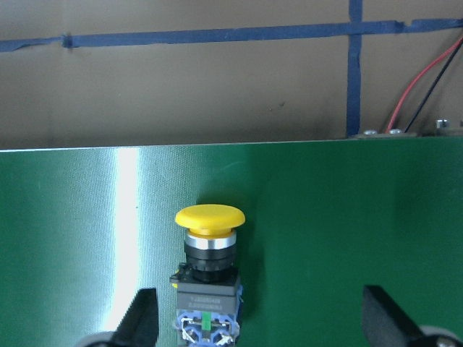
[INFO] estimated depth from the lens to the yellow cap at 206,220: 189 millimetres
